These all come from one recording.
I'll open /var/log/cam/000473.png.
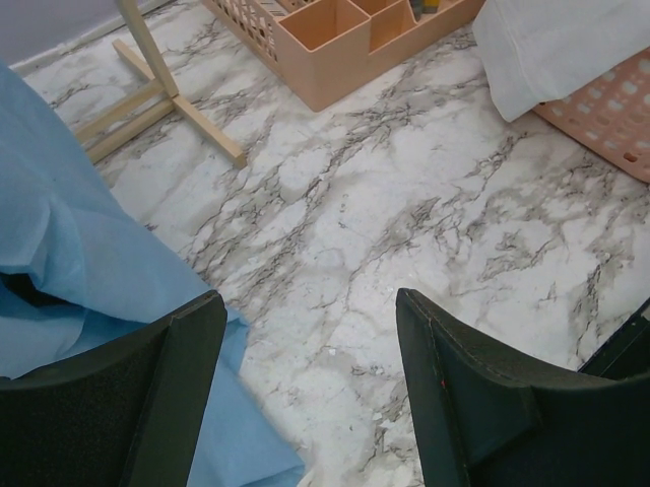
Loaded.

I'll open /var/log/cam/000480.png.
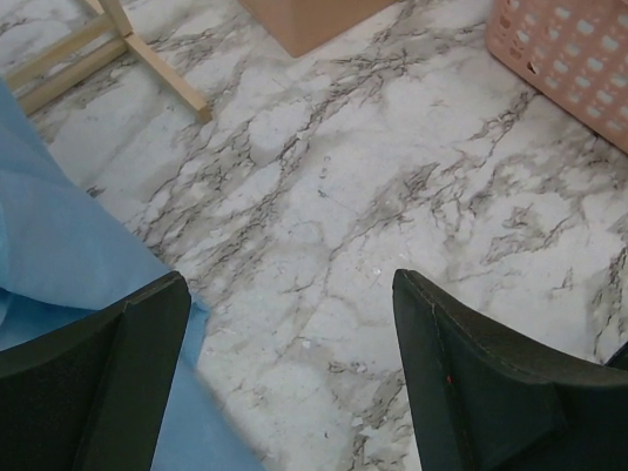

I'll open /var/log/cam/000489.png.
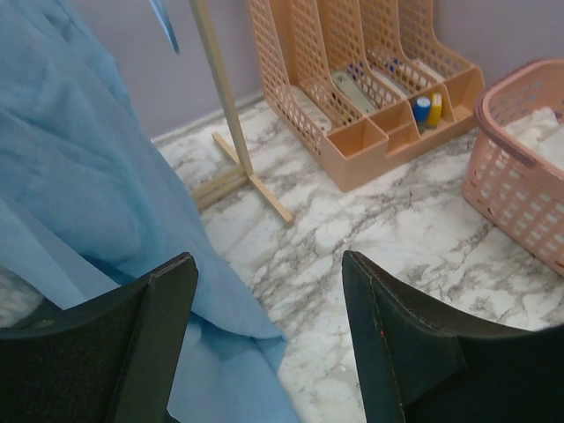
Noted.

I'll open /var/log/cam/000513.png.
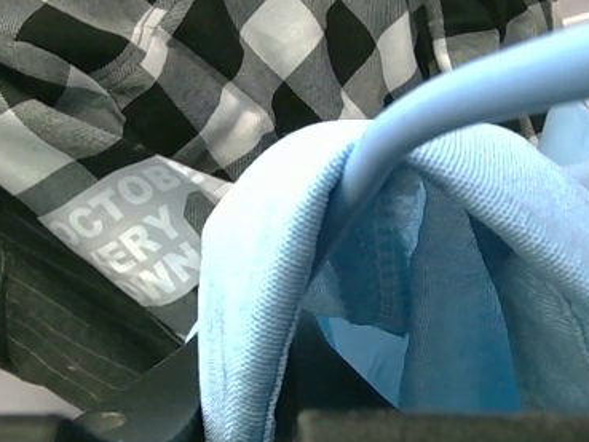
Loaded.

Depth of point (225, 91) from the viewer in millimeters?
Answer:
336 mm
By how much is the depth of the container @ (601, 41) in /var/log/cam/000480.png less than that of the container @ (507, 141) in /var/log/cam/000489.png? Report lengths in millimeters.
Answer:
69 mm
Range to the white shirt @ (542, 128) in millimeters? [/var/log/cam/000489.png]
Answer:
507 mm
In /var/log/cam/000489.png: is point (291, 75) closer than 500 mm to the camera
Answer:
No
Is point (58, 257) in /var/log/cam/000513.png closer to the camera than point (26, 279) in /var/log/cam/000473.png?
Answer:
No
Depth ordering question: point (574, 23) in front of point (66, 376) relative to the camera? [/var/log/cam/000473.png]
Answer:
No
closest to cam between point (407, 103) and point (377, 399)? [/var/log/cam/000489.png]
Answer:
Point (377, 399)
